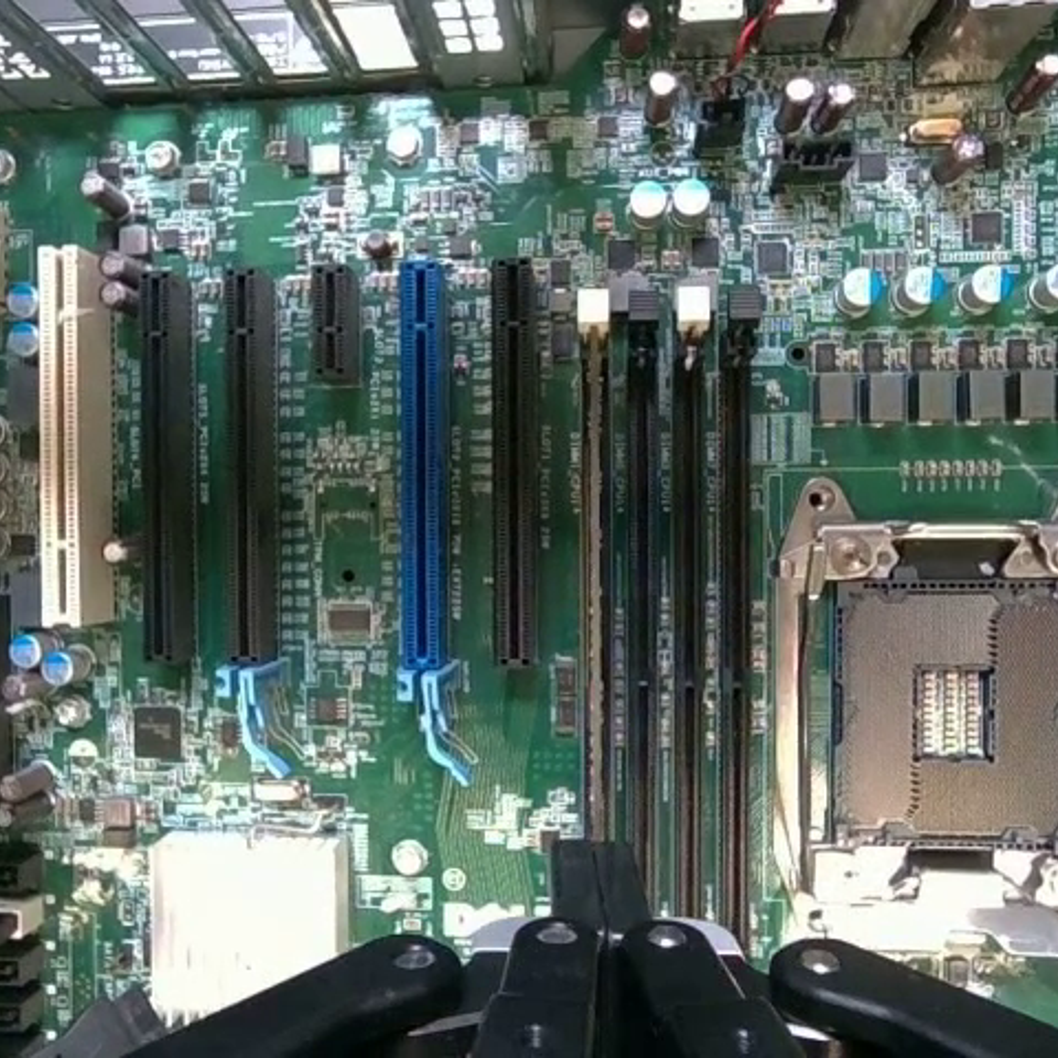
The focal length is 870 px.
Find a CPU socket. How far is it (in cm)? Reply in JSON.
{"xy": [957, 704], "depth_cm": 19.0}
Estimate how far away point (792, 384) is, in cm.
19.4
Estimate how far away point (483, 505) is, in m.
0.200
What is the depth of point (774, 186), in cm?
19.2
